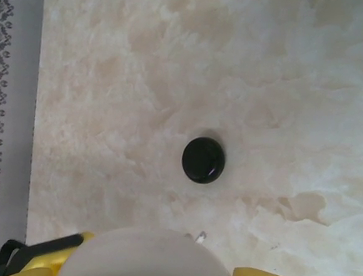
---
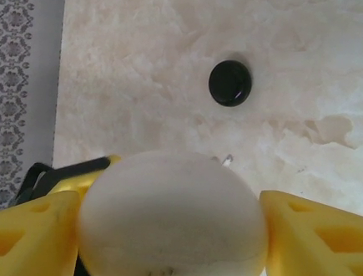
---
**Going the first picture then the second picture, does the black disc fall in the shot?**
no

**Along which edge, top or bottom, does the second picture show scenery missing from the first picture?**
bottom

